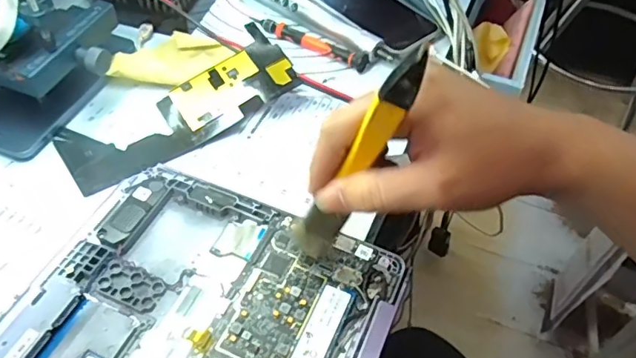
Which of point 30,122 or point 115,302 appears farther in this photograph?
point 30,122

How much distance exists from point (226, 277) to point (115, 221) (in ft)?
0.29

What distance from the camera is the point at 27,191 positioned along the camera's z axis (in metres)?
0.38

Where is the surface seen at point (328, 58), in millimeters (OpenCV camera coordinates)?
(9, -114, 499)

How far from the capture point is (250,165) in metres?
0.41

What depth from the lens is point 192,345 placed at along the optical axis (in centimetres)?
30.5

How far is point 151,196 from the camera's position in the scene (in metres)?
0.37

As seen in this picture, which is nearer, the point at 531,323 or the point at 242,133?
the point at 242,133

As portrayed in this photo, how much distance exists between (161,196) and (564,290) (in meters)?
0.94

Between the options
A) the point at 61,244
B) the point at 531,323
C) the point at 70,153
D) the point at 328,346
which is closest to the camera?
the point at 328,346

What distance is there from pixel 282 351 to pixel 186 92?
0.763ft

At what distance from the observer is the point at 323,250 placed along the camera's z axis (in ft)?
1.10

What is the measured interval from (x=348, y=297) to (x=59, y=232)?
0.21 metres

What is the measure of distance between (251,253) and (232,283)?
26 millimetres

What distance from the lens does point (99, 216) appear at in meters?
0.36

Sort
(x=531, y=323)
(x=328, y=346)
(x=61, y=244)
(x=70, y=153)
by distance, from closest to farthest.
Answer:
(x=328, y=346) → (x=61, y=244) → (x=70, y=153) → (x=531, y=323)

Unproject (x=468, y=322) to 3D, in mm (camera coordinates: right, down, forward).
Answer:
(325, 311, 1101)

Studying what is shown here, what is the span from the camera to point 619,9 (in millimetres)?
1400

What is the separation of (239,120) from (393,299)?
0.20m

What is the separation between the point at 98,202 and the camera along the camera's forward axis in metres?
0.38

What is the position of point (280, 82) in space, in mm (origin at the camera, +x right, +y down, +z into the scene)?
(-32, -81, 439)

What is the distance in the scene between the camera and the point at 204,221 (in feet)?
1.20
